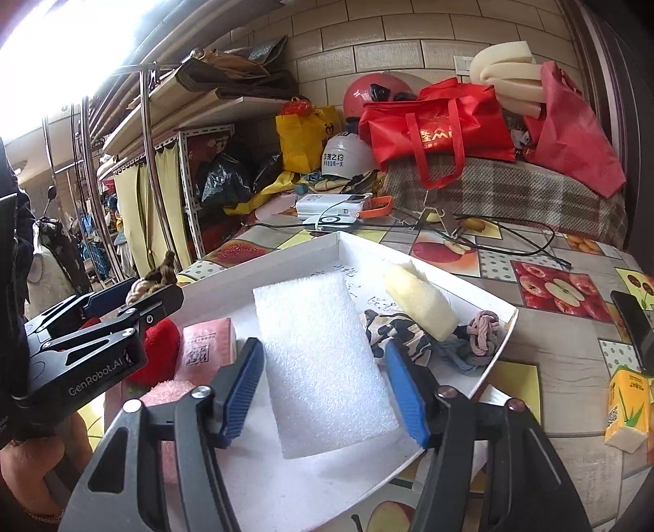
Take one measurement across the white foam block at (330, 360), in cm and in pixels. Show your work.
Real size ≈ 4.9 cm
Edge pixels: (266, 375), (371, 352)
Size in pixels = √((371 - 266)² + (375 - 352)²) = 107 px
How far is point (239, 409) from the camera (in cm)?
7.6
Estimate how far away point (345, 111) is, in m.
0.696
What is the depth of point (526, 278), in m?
0.258
